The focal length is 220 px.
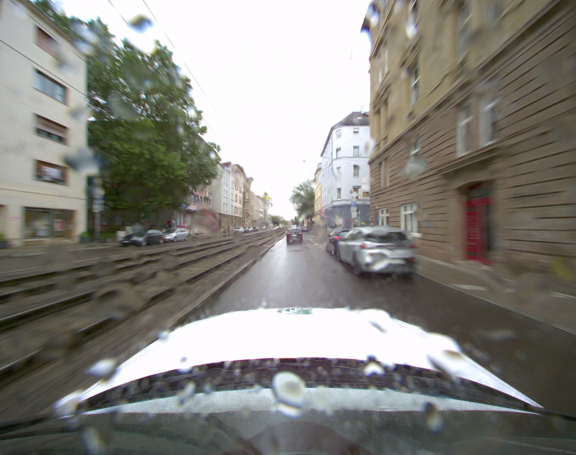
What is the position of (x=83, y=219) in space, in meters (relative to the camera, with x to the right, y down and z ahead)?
(-18.37, -0.58, 18.96)

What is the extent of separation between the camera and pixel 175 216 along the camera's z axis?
34.0 m

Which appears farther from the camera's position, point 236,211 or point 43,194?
point 236,211

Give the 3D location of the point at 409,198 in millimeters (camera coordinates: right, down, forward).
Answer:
(6252, -1438, 11504)

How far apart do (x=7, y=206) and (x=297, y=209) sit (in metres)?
64.6

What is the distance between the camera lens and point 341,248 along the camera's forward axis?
8902 mm

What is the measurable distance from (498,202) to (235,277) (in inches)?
319

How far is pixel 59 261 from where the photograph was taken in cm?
1006

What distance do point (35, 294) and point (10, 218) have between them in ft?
51.5

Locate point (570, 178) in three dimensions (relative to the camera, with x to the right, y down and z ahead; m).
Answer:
(6.23, -1.06, 4.83)

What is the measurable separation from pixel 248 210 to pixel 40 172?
57560 mm

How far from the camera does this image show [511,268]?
19.5 feet

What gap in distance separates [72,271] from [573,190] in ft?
46.2

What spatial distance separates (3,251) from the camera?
1287 cm

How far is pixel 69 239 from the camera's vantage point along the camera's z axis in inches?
724

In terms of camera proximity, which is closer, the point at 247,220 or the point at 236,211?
the point at 236,211

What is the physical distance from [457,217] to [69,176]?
26635 mm

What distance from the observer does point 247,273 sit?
751cm

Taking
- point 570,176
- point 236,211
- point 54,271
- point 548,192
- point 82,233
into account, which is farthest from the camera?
point 236,211

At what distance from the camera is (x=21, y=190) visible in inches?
576

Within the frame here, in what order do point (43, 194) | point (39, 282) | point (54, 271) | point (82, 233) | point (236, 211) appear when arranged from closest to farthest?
1. point (39, 282)
2. point (54, 271)
3. point (43, 194)
4. point (82, 233)
5. point (236, 211)

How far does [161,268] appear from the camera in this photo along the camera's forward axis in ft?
26.4

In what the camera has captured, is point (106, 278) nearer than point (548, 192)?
No
